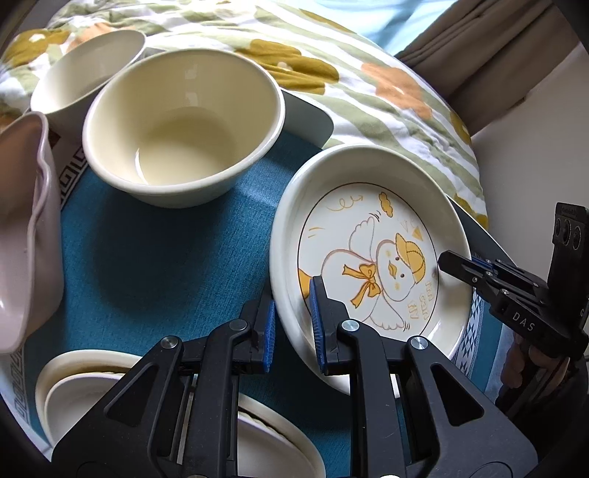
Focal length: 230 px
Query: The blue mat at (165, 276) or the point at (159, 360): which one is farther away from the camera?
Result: My answer is the blue mat at (165, 276).
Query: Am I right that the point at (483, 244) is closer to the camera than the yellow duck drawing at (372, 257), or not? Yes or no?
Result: no
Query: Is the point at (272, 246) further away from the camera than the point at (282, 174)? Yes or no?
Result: no
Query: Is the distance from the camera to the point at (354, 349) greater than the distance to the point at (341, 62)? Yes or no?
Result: no
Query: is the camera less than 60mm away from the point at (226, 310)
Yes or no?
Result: no
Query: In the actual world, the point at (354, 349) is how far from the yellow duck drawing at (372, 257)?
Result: About 90mm, straight-line.
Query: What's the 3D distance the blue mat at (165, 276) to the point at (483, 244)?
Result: About 323mm, straight-line.
